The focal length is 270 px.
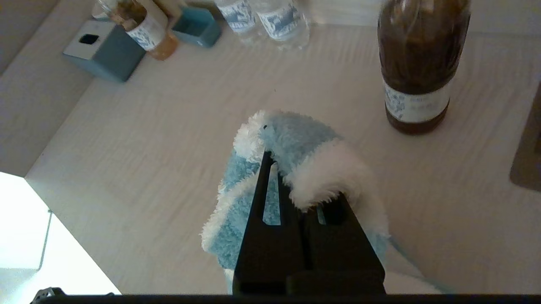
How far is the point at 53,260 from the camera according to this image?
1.803 meters

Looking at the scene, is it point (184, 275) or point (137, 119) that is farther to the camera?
point (137, 119)

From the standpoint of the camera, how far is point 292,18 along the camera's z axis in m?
0.397

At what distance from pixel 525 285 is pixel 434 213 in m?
0.085

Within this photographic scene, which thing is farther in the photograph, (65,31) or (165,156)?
(65,31)

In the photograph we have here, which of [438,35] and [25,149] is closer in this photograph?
[438,35]

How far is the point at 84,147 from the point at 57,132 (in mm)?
167

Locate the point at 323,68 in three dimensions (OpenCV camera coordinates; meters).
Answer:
(0.076, -0.124, 0.399)

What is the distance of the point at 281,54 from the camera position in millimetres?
450

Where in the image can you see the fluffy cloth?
(295, 147)

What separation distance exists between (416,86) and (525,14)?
6.92 inches

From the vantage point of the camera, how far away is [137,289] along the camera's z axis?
394 mm

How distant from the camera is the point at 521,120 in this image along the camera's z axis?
0.273 metres

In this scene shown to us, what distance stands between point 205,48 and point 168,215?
342 mm

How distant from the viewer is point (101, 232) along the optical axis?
1.560 feet

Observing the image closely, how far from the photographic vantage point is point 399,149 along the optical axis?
313mm

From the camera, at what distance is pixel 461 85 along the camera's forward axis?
313 millimetres

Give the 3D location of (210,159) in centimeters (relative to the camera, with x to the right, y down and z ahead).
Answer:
(-9.5, 1.0, 42.7)
